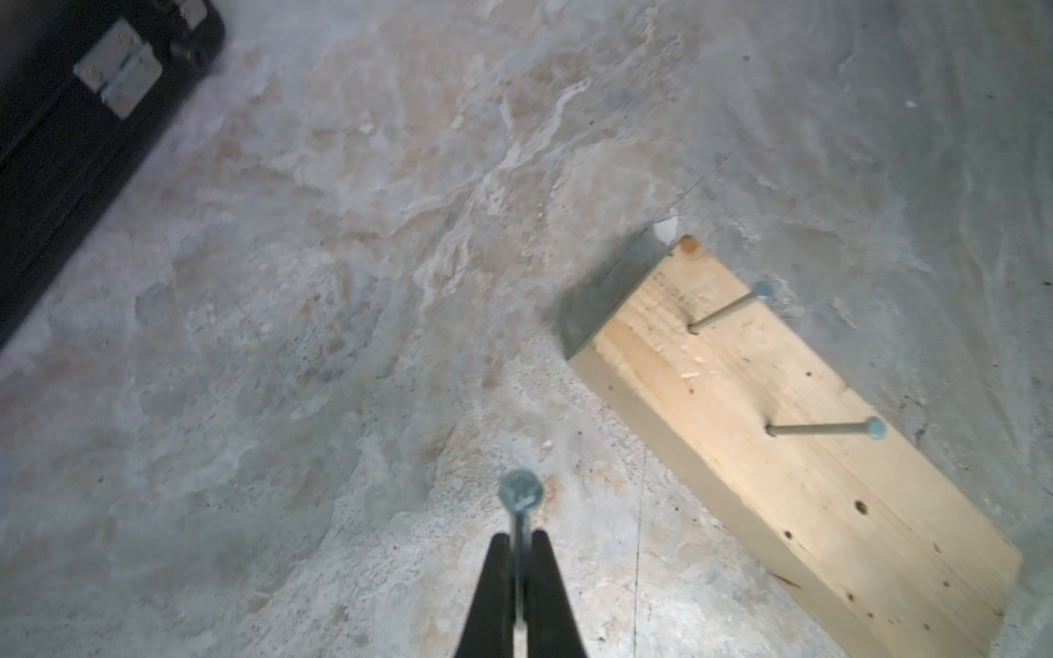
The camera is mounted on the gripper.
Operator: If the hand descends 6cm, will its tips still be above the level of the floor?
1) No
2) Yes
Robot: 2)
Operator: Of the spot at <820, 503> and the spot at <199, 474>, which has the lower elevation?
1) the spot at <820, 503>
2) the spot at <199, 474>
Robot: 2)
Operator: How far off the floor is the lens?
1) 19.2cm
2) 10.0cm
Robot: 1)
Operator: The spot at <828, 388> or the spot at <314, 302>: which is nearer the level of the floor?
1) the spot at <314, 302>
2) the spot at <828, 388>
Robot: 1)
